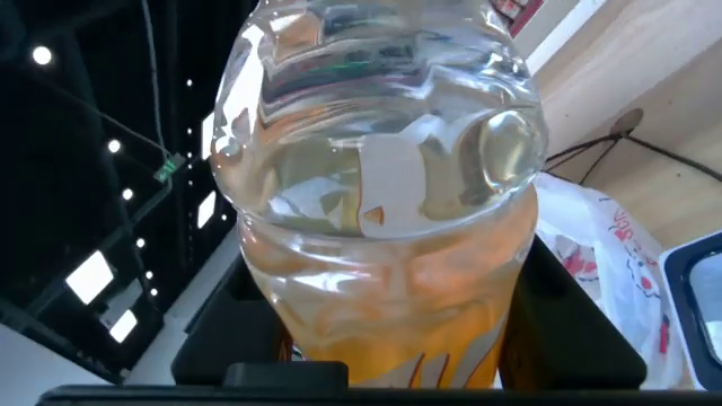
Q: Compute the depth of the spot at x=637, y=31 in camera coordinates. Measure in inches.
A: 16.7
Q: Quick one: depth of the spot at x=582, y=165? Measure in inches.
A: 21.7
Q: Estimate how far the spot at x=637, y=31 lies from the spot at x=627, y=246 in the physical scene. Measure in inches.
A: 10.5
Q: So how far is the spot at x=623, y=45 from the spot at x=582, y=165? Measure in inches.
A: 6.8
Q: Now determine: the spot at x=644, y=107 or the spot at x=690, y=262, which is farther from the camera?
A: spot at x=644, y=107
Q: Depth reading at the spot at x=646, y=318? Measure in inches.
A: 11.9
